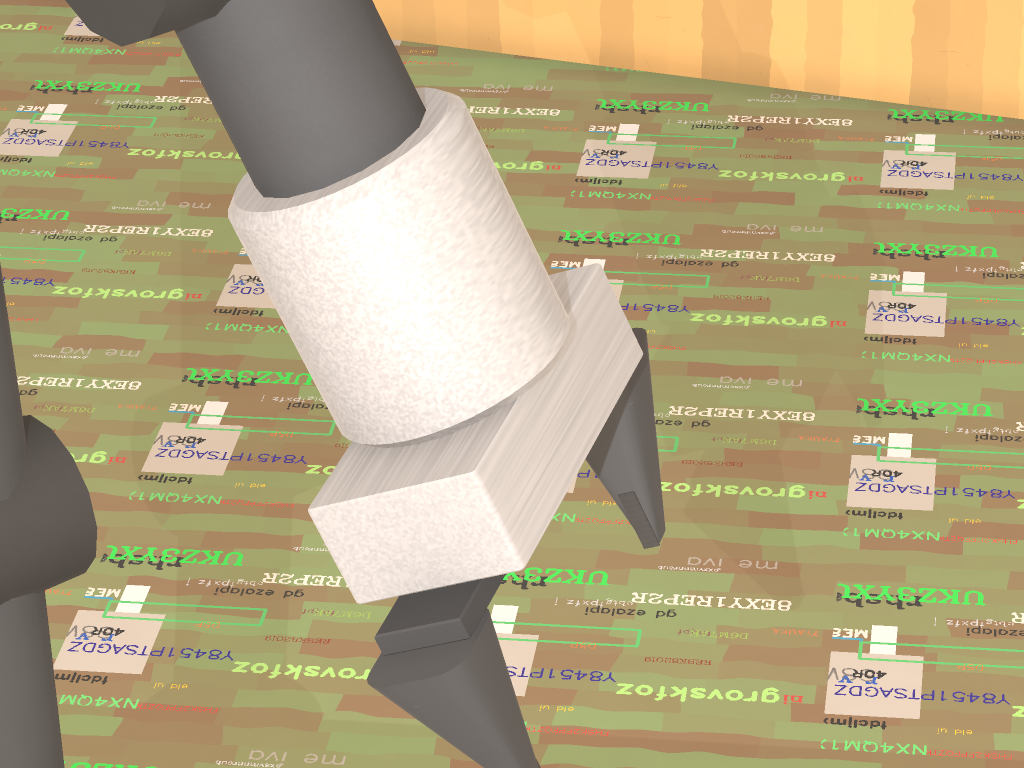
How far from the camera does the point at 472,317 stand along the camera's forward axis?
0.800 meters

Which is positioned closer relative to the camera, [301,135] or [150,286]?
[301,135]

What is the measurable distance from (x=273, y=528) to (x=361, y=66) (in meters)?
2.043

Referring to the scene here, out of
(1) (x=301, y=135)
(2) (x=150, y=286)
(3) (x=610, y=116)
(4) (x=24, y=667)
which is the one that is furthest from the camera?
(3) (x=610, y=116)

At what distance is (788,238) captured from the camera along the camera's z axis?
3.241 metres

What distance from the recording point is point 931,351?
304.4cm

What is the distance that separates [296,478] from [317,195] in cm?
210.2

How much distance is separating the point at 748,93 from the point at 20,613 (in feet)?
8.039

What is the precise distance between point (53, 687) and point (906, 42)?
239.8cm

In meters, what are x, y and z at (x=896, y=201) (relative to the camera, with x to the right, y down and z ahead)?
(0.369, -0.175, 3.303)

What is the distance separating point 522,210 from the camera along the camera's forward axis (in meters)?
3.308

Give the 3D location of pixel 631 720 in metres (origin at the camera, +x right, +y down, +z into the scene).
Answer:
(0.089, 0.251, 2.565)

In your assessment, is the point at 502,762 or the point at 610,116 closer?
the point at 502,762

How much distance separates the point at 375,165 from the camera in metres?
0.790

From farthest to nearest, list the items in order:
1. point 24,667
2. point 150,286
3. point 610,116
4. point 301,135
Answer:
1. point 610,116
2. point 150,286
3. point 24,667
4. point 301,135

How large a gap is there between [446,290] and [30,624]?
0.391m

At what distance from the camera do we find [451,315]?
0.798 m

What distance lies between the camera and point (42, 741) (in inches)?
45.96

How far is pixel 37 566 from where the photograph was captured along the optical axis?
112.8cm

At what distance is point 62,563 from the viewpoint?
1135mm

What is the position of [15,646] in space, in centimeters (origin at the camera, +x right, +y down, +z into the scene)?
(-16.5, 8.7, 114.2)

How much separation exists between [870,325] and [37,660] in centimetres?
200.0
